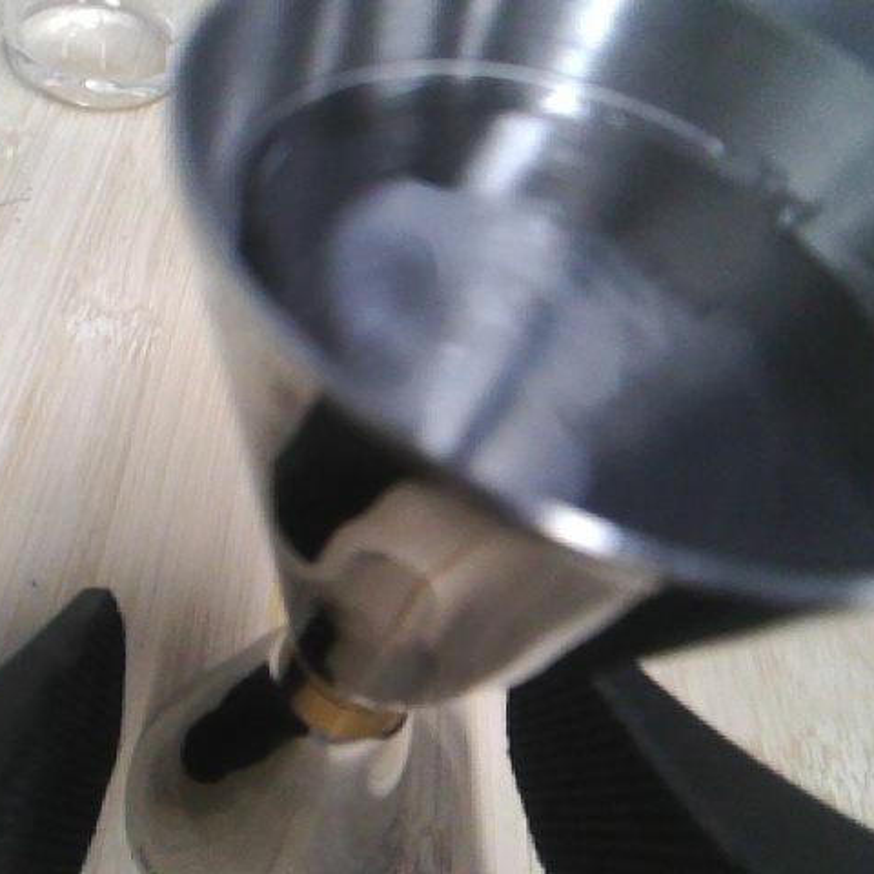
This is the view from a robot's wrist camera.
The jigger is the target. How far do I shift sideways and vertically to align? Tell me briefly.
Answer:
Approximately 2.6cm to the right and 4.8cm up.
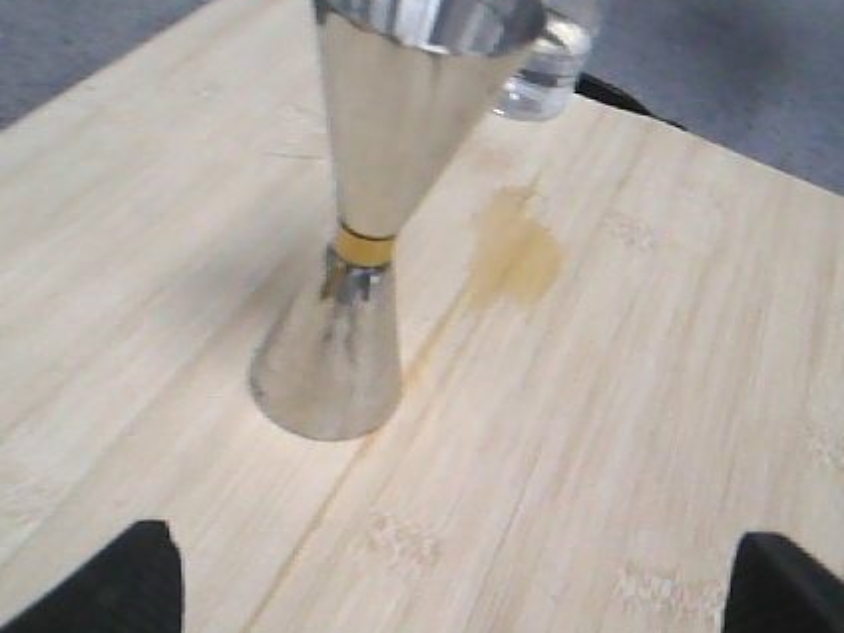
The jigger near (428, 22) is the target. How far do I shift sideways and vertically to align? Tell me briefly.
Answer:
Approximately 0.5cm to the left and 5.7cm up.
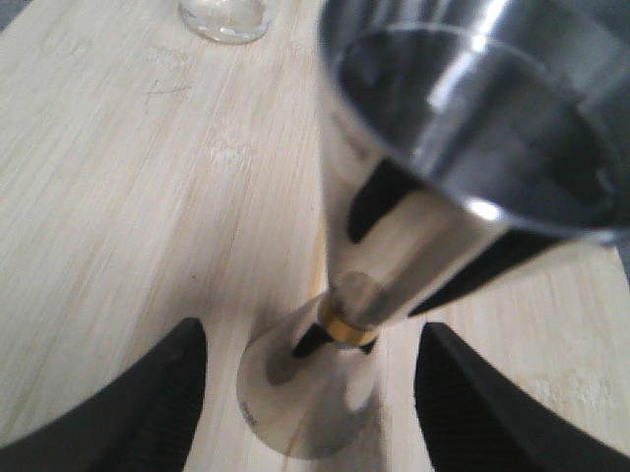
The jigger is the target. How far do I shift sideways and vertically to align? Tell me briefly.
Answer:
Approximately 2.9cm to the right and 5.8cm up.
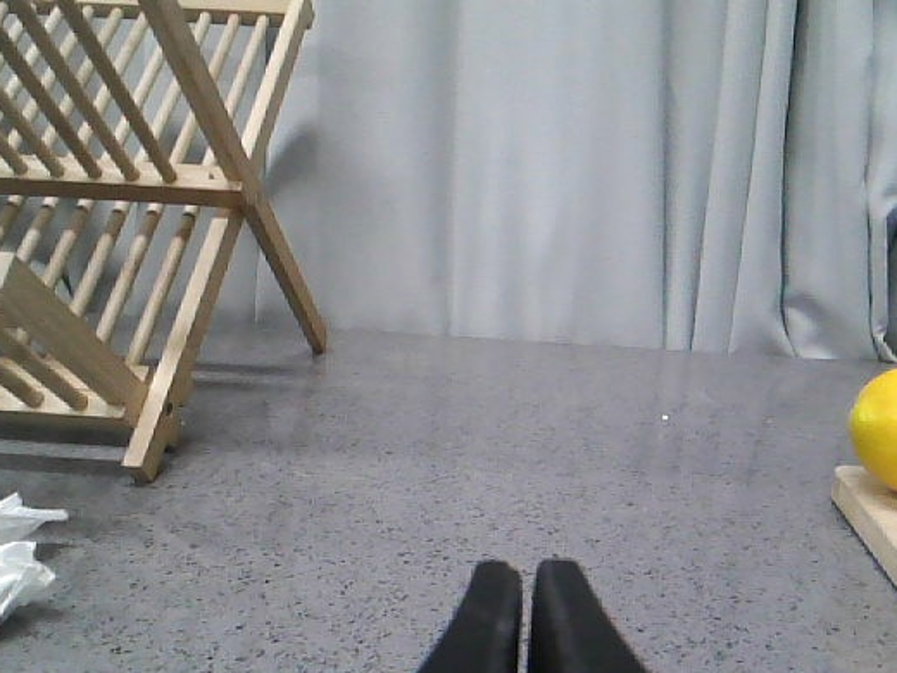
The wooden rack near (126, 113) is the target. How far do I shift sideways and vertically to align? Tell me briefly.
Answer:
Approximately 19.9cm to the left and 4.6cm up.
